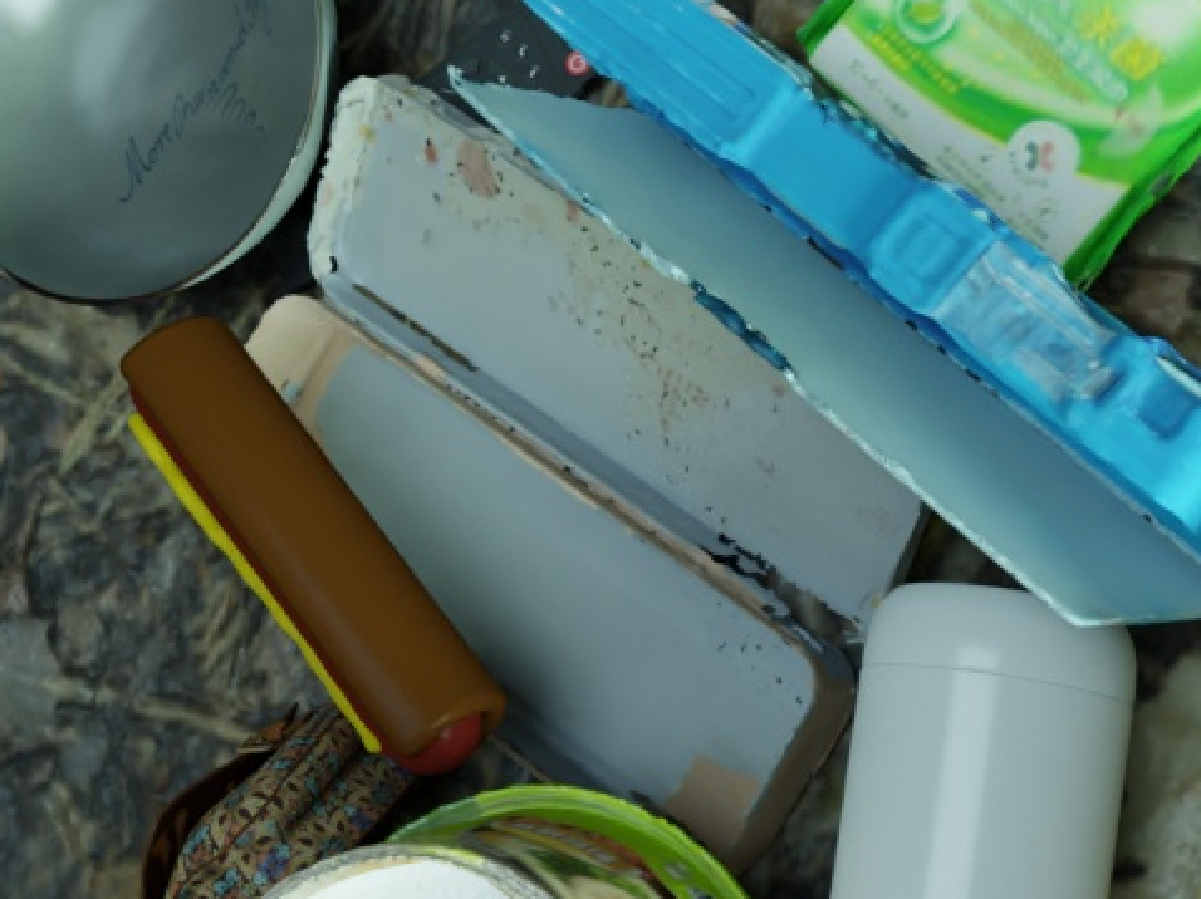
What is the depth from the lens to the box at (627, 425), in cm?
64.6
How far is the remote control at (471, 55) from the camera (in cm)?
70.3
